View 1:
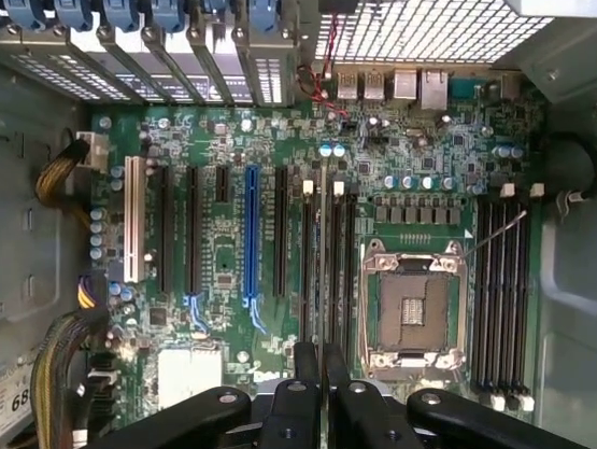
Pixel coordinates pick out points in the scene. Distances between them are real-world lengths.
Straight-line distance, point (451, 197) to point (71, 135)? 26.7 cm
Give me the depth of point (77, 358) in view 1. 29.0 cm
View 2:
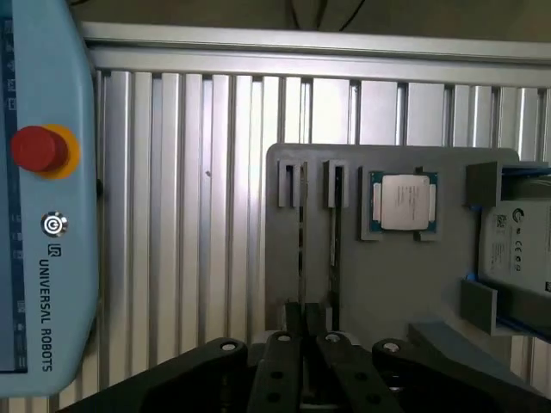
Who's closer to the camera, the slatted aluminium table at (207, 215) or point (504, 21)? the slatted aluminium table at (207, 215)
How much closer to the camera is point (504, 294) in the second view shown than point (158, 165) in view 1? 5.5 cm
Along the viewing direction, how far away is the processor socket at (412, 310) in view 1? 30.3 cm
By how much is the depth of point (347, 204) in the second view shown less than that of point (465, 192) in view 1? 5.7 cm
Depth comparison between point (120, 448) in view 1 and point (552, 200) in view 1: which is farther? point (552, 200) in view 1
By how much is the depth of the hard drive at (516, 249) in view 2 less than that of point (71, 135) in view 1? 5.3 cm
